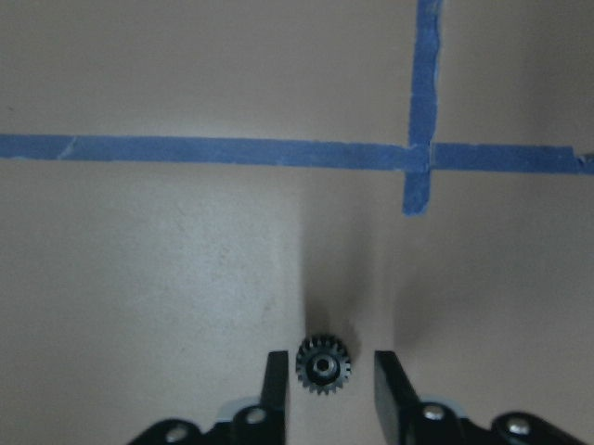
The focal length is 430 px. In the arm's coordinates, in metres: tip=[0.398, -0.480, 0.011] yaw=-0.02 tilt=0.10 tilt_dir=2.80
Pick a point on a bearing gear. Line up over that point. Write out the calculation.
Bearing gear: pixel (322, 368)
Spot straight below the gripper: (331, 364)
Offset right in the picture ≈ -0.003 m
Offset up in the picture ≈ -0.002 m
Picture right, in the arm's axes = (cos(yaw), sin(yaw)) = (cos(-0.02), sin(-0.02)) = (1.000, -0.020)
Picture up, in the arm's axes = (-sin(yaw), cos(yaw)) = (0.020, 1.000)
Move = offset right × picture right + offset up × picture up = -0.003 × (1.000, -0.020) + (-0.002) × (0.020, 1.000) = (-0.003, -0.002) m
Target = tip + move = (0.398, -0.480) + (-0.003, -0.002) = (0.395, -0.482) m
Distance to move = √((-0.003)² + (-0.002)²) = 0.004 m
Already lined up (within 0.02 m)? 0.004 < 0.02, so yes
